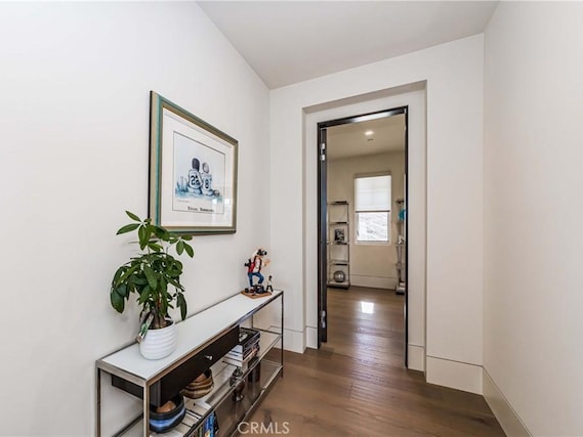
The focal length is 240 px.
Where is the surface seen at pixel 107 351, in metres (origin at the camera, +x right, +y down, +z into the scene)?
(-0.80, 0.57, 1.01)

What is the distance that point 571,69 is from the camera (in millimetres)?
1041

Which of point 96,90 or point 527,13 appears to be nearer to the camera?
point 96,90

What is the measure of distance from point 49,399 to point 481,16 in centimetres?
306

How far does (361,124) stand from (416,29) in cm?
147

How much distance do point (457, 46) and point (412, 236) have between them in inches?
59.3

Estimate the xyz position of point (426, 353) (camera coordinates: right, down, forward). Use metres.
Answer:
(1.07, 1.08, 2.02)

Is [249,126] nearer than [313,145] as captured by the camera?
Yes

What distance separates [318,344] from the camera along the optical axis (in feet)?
8.09

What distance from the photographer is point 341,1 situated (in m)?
1.56

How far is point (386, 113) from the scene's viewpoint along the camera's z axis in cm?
231

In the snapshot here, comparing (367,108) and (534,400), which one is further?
(367,108)

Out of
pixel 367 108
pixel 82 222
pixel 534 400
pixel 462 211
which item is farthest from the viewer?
pixel 367 108

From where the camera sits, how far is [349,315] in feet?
11.0

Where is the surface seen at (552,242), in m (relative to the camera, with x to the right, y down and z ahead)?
(1.13, 0.10, 1.13)

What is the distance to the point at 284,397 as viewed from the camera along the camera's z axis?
1.74 metres

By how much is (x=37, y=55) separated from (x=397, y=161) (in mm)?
4794

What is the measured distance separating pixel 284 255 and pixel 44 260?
185cm

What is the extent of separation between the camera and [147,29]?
3.94 feet

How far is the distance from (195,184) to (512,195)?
72.9 inches

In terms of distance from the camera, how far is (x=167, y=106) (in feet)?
4.21

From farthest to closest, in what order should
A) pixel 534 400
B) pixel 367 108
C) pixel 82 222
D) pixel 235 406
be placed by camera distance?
pixel 367 108, pixel 235 406, pixel 534 400, pixel 82 222

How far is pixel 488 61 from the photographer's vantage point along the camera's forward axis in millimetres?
1803
